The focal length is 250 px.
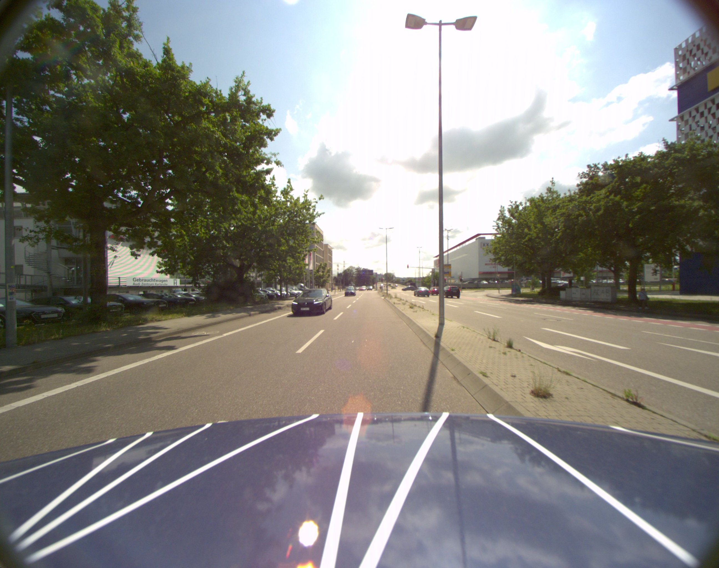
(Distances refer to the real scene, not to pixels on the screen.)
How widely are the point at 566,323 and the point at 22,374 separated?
1724cm

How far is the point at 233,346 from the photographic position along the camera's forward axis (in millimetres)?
7484

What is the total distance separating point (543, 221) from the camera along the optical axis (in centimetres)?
2902

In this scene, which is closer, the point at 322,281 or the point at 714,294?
the point at 714,294

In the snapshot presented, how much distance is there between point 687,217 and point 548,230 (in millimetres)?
16622

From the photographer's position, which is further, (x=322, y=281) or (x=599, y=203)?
(x=322, y=281)

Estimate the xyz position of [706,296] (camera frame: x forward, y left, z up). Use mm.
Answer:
(24935, -34095, -961)

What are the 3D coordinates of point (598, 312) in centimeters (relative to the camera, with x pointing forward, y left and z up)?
(1699, -1600, -171)

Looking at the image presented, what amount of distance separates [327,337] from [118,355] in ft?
18.4

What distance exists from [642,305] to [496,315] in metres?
14.3

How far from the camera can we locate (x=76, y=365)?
5.95m

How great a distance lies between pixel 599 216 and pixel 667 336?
13.9 m

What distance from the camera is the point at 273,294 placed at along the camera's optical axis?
3225cm

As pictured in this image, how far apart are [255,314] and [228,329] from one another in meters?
4.66

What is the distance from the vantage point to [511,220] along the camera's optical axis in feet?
105

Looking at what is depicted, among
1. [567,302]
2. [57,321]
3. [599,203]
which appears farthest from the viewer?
[567,302]

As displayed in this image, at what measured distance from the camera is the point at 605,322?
39.2 ft

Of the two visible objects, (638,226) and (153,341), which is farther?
(638,226)

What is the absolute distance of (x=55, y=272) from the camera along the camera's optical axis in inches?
1061

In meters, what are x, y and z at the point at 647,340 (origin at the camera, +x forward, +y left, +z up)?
(7.93, -9.01, -1.69)

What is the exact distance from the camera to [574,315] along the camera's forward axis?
47.8 ft

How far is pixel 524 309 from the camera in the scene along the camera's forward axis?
1764 centimetres

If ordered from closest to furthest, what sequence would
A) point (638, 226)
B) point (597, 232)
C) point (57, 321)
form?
point (57, 321), point (638, 226), point (597, 232)
